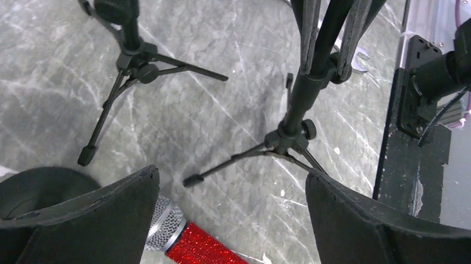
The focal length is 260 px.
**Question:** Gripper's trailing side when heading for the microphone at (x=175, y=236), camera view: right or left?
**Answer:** right

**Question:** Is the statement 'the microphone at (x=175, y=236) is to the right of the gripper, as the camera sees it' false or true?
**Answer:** false

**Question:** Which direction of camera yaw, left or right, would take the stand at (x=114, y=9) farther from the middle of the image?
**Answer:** right

